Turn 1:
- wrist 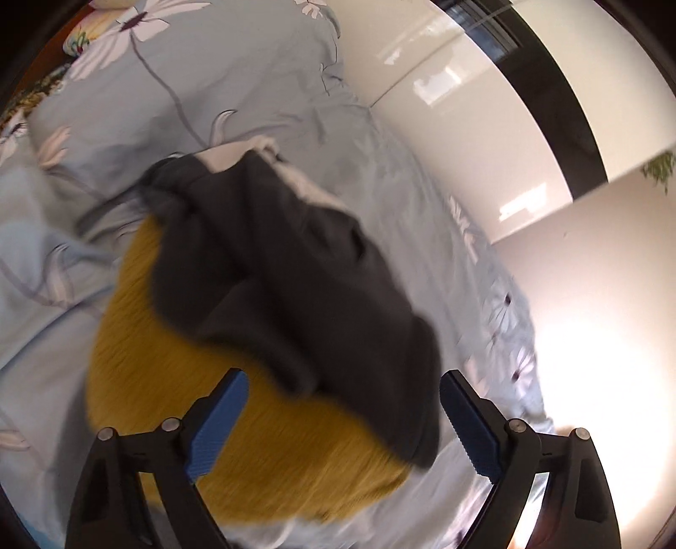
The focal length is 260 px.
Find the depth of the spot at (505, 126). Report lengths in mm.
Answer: 765
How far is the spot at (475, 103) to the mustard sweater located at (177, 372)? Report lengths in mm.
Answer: 1199
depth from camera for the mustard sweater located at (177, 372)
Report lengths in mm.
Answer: 144
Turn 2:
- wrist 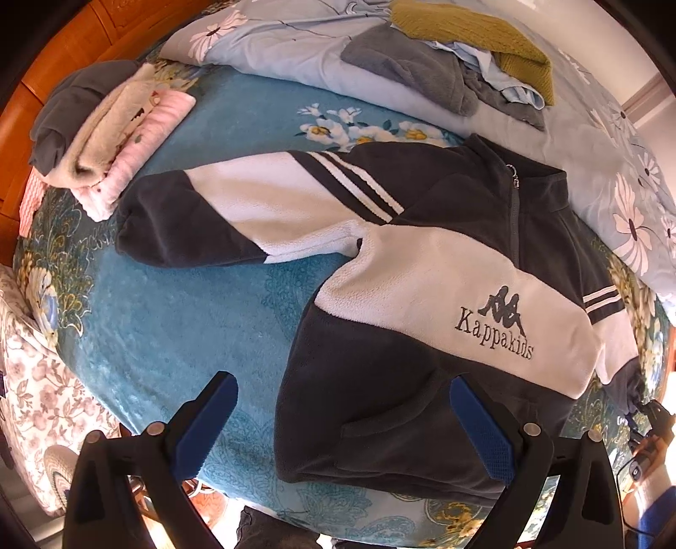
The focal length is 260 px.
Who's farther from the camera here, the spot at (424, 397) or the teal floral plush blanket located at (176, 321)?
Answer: teal floral plush blanket located at (176, 321)
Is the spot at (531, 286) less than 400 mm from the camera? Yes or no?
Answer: Yes
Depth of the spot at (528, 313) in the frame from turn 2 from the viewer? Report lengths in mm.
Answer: 246
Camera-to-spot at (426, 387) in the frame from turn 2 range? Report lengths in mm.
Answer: 214
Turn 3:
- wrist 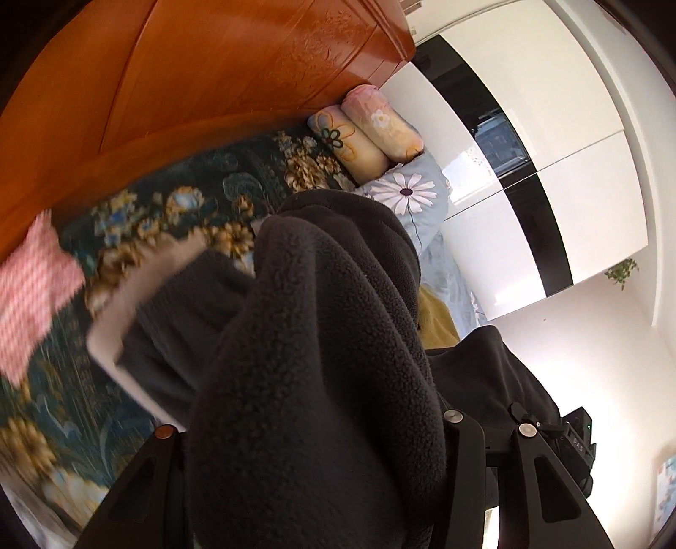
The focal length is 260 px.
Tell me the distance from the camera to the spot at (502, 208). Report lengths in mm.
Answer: 1487
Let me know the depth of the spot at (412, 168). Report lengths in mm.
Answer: 797
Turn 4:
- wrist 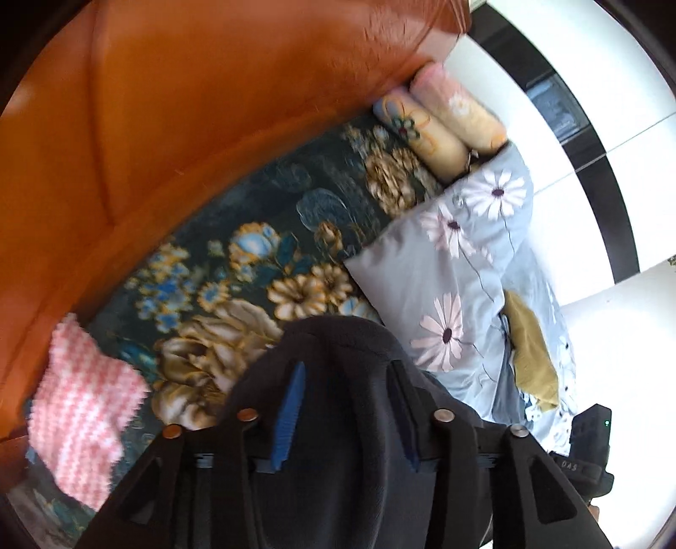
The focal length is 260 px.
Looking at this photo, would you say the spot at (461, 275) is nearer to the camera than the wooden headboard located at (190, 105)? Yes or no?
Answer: No
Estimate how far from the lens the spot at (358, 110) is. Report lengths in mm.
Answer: 586
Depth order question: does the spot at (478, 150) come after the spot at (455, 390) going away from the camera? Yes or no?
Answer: Yes
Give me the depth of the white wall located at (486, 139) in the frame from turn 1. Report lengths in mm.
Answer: 857
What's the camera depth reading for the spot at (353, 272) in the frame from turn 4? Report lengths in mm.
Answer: 442
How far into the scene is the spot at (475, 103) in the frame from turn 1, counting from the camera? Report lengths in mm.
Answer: 734
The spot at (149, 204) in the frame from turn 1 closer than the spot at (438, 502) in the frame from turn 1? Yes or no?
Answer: Yes
